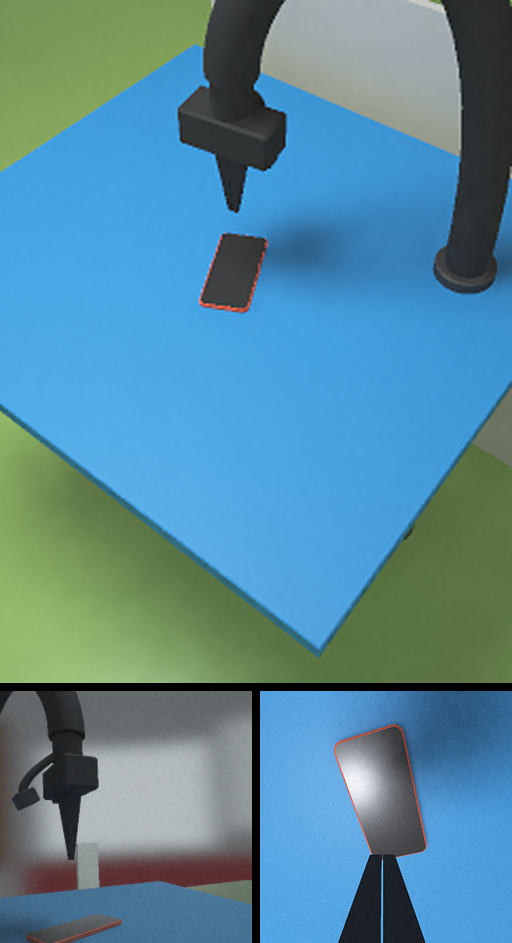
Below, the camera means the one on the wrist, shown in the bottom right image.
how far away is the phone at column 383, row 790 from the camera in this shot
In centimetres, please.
20.3
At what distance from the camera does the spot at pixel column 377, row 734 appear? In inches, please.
7.1
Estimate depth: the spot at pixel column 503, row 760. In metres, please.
0.197
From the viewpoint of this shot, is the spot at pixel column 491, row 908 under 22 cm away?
nope
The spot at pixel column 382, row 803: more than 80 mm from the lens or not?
yep
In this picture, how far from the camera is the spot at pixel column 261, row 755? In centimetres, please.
19.8
